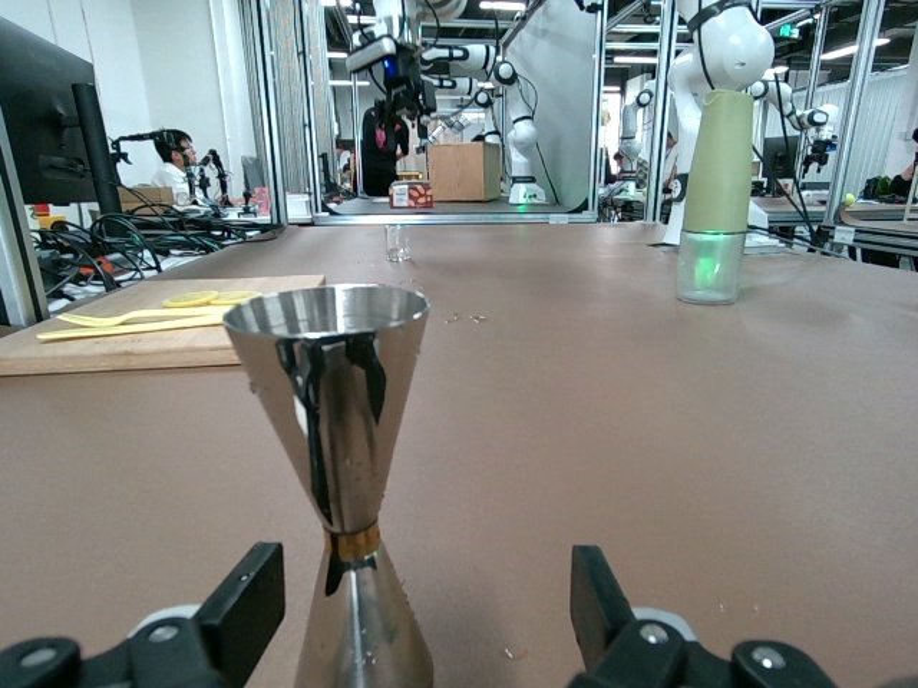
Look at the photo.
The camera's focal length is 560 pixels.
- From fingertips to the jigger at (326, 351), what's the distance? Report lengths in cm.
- 8.4 centimetres from the fingertips.
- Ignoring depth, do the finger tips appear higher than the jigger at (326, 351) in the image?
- No.
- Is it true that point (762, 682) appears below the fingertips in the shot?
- Yes.
